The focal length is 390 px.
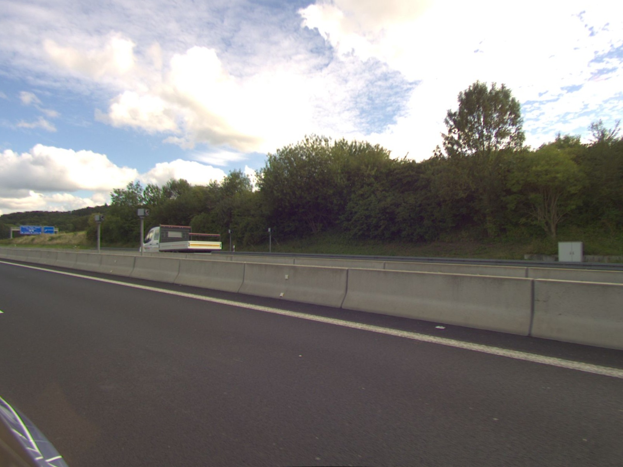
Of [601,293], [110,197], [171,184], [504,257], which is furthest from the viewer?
[110,197]

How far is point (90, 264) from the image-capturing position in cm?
1859

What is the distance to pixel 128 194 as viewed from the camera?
6605 cm

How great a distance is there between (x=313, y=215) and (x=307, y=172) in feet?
13.8

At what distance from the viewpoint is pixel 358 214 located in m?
32.9

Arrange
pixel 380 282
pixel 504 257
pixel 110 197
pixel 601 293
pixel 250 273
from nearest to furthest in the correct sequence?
pixel 601 293
pixel 380 282
pixel 250 273
pixel 504 257
pixel 110 197

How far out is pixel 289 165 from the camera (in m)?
35.9

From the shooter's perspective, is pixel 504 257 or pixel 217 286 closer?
pixel 217 286

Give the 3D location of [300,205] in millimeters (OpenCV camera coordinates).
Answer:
(-1052, -2671, 38112)

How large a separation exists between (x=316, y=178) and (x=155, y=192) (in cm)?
4058

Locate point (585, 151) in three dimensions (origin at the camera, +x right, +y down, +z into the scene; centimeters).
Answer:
(1625, -472, 2225)

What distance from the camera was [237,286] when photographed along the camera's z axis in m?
10.4

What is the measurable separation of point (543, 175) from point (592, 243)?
15.4ft

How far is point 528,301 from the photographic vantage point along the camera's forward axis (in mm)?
5542

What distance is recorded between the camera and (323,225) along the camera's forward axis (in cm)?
3841

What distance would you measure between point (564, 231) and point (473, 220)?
632 centimetres

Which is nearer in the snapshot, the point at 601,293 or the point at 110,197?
the point at 601,293

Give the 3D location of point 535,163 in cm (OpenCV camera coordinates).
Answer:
(1361, -413, 2301)

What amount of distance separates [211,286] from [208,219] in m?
39.7

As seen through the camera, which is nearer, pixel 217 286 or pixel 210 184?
pixel 217 286

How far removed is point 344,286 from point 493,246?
21.0 metres

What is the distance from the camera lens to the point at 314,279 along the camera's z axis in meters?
8.57

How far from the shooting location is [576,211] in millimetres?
24055
